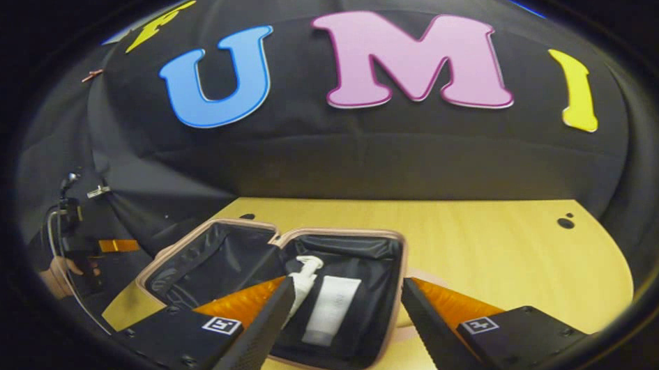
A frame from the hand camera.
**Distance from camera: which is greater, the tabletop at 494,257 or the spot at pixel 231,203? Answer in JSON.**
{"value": "spot at pixel 231,203"}

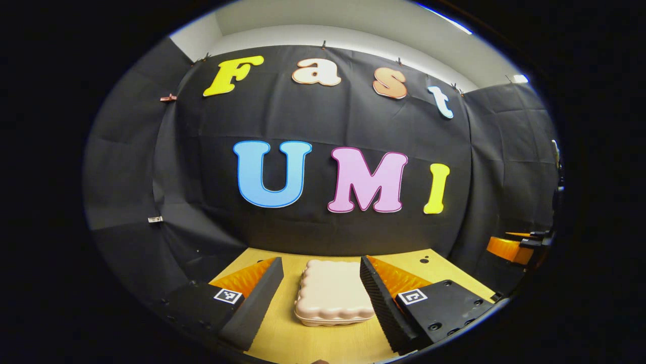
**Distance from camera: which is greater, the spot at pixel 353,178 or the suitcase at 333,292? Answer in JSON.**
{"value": "spot at pixel 353,178"}

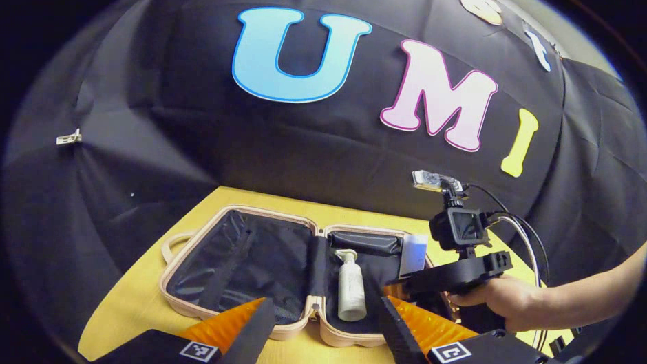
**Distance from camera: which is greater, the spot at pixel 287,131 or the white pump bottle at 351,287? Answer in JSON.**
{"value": "spot at pixel 287,131"}

